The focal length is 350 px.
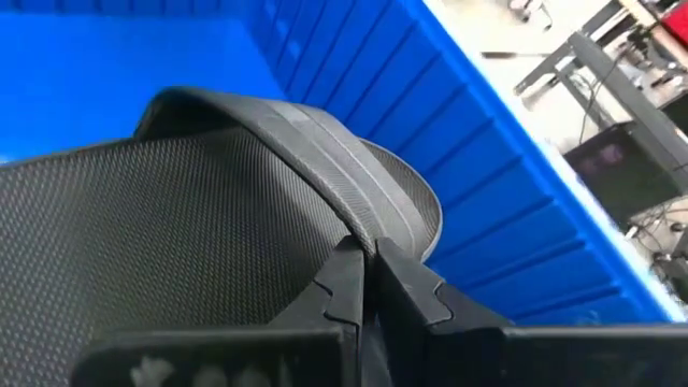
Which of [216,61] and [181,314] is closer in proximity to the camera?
[181,314]

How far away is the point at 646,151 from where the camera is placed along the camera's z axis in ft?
6.306

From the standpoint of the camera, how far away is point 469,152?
26.6 centimetres

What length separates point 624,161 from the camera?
200.8cm

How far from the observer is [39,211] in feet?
0.375

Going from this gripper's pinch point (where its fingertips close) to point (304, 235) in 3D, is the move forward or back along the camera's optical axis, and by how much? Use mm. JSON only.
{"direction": "forward", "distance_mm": 26}

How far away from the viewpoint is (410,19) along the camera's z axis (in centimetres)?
26.8

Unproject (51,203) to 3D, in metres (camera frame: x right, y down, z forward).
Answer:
(-0.098, 0.004, 0.117)

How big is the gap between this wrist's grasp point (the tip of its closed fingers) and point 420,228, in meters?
0.029

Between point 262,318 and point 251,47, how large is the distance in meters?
0.400

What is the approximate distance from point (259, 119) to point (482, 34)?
128.10 inches

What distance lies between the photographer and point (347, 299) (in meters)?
0.067

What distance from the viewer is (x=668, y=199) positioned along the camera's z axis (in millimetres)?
1933

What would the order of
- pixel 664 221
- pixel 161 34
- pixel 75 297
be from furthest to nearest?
pixel 664 221 → pixel 161 34 → pixel 75 297

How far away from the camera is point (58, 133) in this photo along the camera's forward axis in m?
0.295

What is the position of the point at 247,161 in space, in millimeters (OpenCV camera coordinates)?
(-39, -12, 143)

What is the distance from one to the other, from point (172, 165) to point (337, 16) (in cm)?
25.2

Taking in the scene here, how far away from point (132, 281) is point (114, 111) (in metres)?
0.277

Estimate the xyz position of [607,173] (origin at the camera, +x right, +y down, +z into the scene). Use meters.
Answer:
(1.607, -0.103, 2.091)

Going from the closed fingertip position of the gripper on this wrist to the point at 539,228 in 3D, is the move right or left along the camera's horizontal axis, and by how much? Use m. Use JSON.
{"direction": "right", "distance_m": 0.128}

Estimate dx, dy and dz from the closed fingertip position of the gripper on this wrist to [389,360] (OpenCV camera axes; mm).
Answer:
(1, 22, -26)

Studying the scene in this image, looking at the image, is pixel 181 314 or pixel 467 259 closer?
pixel 181 314

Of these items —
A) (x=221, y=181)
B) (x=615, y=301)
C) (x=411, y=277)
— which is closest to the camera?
(x=411, y=277)

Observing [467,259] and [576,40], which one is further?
[576,40]

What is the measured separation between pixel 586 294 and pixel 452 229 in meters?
0.102

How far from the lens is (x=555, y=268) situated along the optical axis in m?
0.245

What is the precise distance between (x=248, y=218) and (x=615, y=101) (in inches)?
118.01
